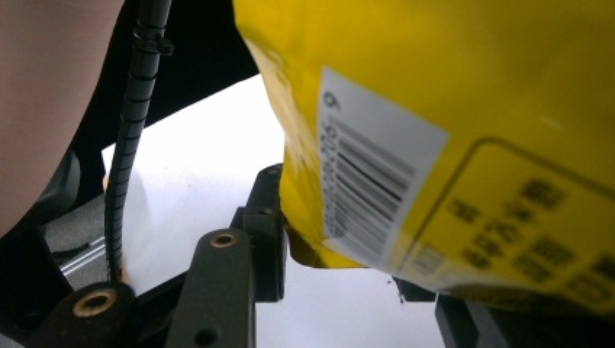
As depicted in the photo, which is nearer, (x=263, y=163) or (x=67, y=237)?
(x=263, y=163)

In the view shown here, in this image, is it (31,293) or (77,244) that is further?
(77,244)

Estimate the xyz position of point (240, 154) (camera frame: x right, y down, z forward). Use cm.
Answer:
(-6.4, -1.9, 30.4)

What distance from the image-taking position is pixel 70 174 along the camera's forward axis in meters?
0.24

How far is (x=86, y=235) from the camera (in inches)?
45.18

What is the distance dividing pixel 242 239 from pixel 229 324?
0.02m

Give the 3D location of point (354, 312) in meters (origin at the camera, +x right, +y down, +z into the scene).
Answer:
(0.029, 0.084, 0.189)

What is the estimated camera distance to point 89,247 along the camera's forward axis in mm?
1107

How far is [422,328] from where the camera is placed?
17.6 centimetres

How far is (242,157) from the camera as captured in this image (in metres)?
0.30

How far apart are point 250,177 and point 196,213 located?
0.179 ft

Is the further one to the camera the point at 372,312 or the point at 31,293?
the point at 31,293

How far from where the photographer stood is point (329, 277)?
20.7 cm

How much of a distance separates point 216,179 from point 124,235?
0.292ft

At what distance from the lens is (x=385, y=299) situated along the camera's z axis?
0.19 m

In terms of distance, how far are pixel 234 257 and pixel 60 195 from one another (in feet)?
0.75

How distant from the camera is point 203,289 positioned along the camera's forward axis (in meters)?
0.06
